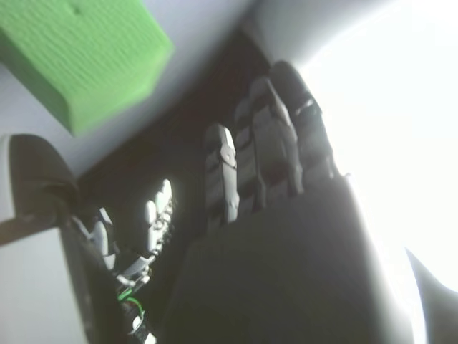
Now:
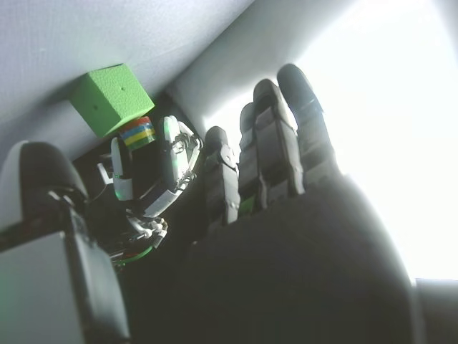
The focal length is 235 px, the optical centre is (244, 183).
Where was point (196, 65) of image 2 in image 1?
out of view
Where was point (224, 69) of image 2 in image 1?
out of view
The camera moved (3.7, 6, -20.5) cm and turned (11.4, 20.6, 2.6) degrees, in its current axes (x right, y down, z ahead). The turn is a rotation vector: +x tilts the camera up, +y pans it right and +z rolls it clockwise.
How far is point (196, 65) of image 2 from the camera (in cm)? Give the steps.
Match in image 1: out of view, so can't triangulate
Depth ≈ 61.3 cm
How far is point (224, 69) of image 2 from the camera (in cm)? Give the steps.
Match in image 1: out of view, so can't triangulate
Depth ≈ 59.1 cm
